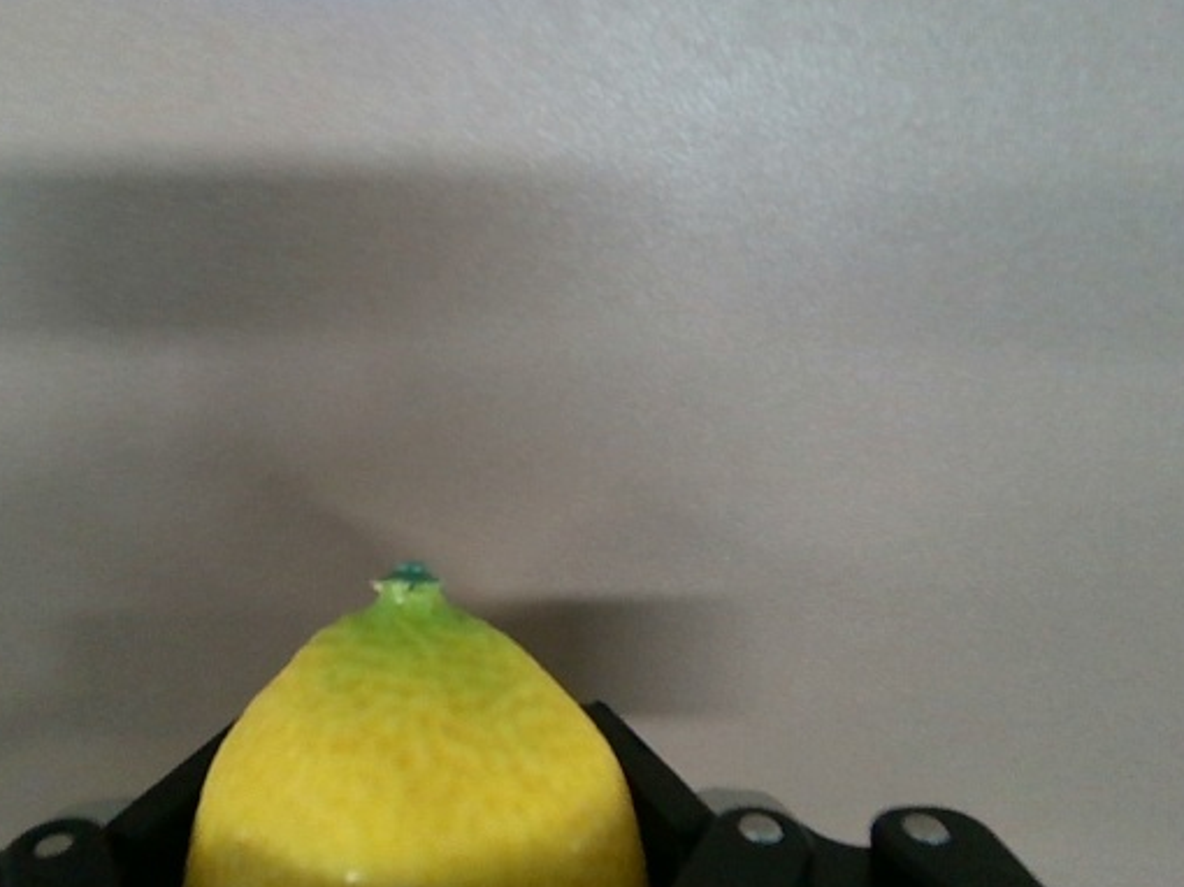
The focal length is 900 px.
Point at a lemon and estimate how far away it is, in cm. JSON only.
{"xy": [409, 792], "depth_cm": 9.5}
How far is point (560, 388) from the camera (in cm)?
16.7
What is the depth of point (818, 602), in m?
0.179
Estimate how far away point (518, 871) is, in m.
0.093
